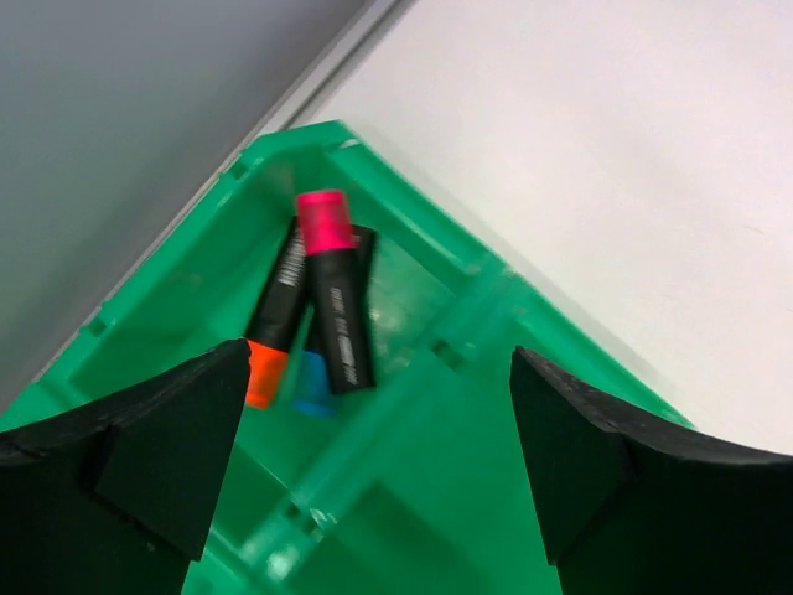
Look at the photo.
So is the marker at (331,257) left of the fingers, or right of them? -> left
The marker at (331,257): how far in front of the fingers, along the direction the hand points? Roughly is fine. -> around 9 centimeters
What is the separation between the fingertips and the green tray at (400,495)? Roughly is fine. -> around 15 centimeters
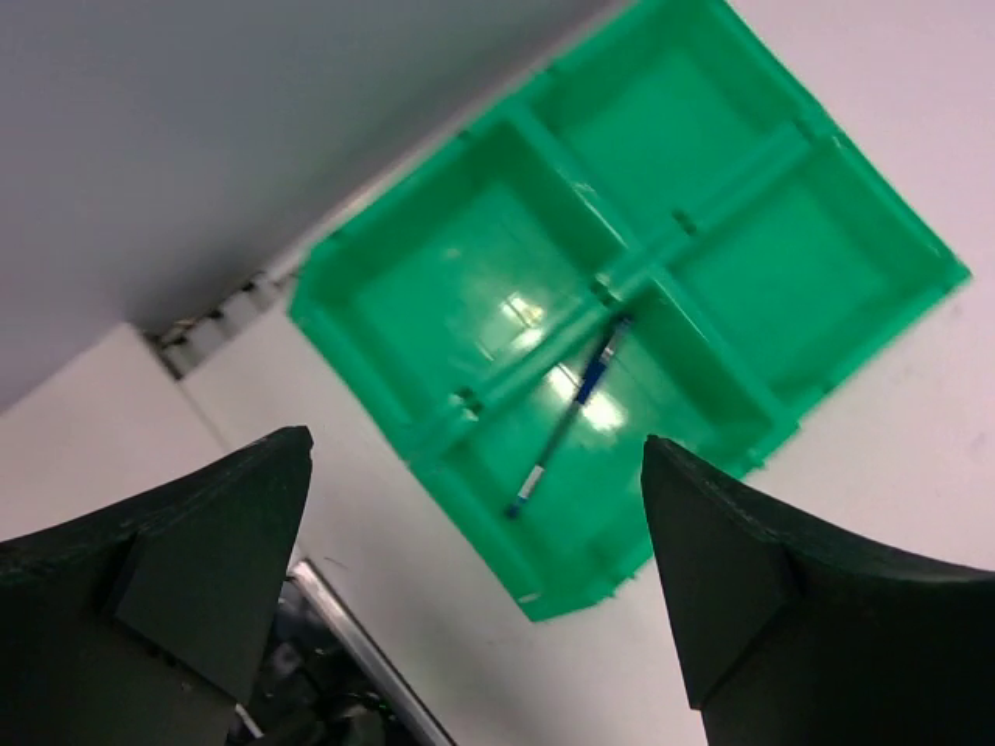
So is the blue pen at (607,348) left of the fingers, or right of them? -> right
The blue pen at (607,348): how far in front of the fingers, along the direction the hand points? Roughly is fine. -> around 18 centimeters
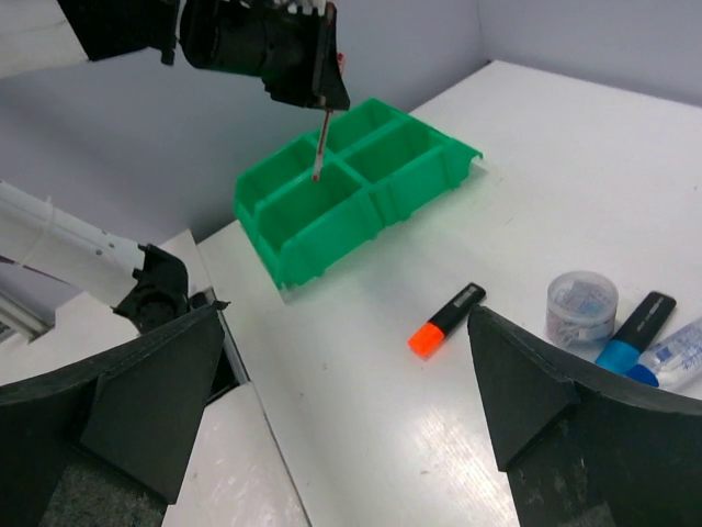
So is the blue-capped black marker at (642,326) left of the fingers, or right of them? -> right
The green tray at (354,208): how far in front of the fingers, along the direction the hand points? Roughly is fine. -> around 33 centimeters
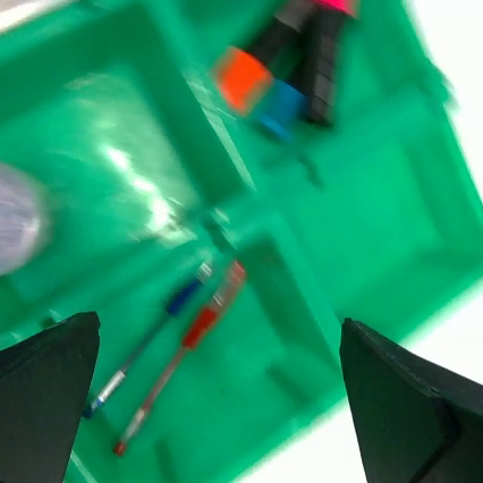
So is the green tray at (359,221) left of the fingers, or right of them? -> right
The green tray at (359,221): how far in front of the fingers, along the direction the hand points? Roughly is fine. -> around 17 centimeters
